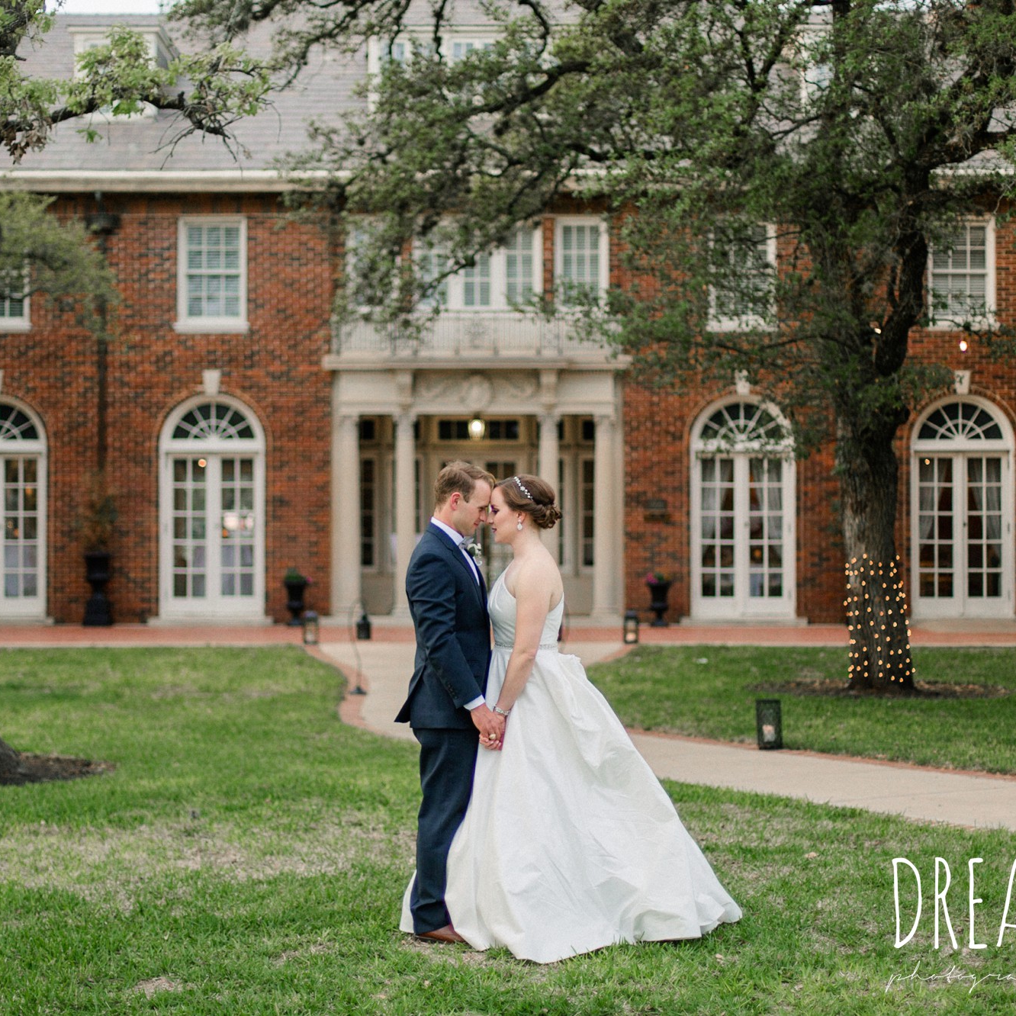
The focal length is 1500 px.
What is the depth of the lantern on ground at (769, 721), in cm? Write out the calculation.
Opposite edges: (767, 698), (769, 749)
True size ~ 33.7 cm
Apparent size = sqrt((769 - 767)**2 + (749 - 698)**2) = 51 px
Depth = focal length * true size / apparent size = 1500 * 33.7 / 51 = 991.2 cm
